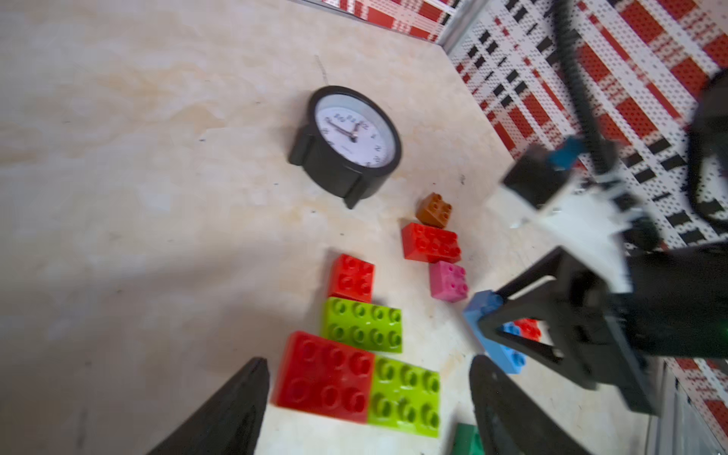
Along the image's horizontal axis, which side of the jaws does the small red block at 353,277 fall on?

left

If the gripper's fingertips can travel only 6cm, is the longer lime block at 363,325 out of reach? Yes or no?

yes

